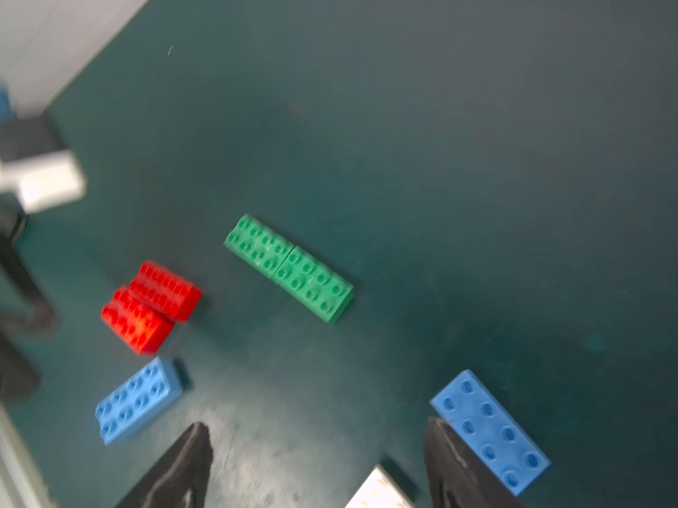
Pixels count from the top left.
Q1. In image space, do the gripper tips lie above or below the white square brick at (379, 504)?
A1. above

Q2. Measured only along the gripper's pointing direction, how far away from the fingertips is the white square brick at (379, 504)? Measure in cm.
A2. around 5.2 cm

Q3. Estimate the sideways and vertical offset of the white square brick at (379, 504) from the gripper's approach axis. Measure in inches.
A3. right by 1.9 in, then down by 5.0 in

